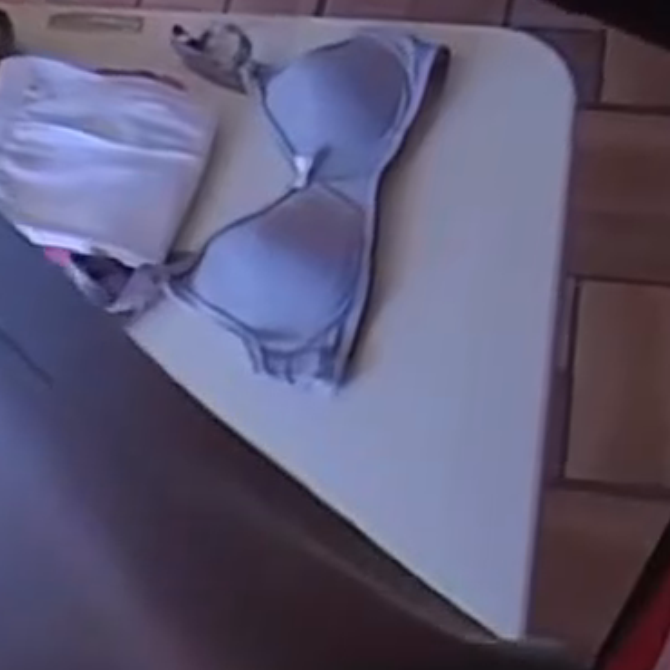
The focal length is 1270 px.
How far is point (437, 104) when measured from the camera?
0.89 m

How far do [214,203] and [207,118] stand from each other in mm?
61

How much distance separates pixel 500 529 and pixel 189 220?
0.31 metres

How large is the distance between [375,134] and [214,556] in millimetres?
474

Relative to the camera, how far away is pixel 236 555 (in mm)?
474

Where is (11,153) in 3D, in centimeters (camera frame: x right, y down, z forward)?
(-21.6, -12.2, 86.0)

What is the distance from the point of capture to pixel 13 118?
86.6cm

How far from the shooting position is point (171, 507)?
1.449ft

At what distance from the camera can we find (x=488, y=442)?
87.9 cm

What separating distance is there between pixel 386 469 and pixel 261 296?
0.508 ft

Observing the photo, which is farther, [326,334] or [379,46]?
[379,46]

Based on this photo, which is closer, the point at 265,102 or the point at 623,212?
the point at 265,102

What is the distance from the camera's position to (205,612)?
1.485ft

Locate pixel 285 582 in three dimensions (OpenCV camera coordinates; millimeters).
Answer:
(-19, 95, 495)

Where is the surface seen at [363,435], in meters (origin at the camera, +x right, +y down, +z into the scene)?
(0.019, 0.068, 0.868)

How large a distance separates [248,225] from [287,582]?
0.39 m

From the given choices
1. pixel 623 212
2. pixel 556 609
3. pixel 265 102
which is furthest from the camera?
pixel 623 212

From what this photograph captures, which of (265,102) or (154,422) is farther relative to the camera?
(265,102)

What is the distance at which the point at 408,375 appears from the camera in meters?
0.86

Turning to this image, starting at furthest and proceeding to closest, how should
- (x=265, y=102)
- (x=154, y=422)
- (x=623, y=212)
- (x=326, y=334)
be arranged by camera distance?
(x=623, y=212) > (x=265, y=102) > (x=326, y=334) > (x=154, y=422)

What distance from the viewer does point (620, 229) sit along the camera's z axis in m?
1.61

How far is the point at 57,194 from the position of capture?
2.823ft

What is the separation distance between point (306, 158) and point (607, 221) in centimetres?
82.9
